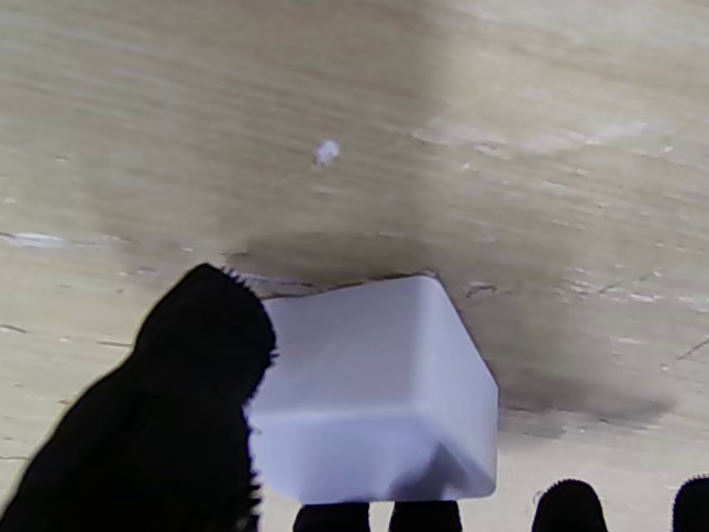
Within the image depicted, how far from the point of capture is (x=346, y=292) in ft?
0.405

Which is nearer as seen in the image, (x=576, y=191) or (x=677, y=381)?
(x=576, y=191)

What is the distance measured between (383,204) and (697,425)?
0.132m

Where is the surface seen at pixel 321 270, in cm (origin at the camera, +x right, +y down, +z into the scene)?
(-0.6, 0.1, 12.6)

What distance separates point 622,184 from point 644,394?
3.38 inches

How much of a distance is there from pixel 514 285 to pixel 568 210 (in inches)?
0.98

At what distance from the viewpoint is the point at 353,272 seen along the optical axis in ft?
0.407

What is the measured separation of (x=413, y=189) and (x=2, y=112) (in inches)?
2.62

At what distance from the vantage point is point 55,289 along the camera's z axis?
0.489 ft

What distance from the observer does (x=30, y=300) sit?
0.156 meters

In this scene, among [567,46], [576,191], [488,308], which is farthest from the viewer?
[488,308]

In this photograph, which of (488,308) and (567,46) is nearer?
(567,46)

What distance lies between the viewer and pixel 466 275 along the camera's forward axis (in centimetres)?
12.3

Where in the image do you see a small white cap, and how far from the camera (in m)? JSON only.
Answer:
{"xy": [373, 399], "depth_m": 0.104}

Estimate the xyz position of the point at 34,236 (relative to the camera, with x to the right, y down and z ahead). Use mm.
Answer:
(-64, -5, 134)

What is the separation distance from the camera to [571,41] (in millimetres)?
80

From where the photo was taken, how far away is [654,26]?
0.076 m

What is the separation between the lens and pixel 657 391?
15.5 centimetres
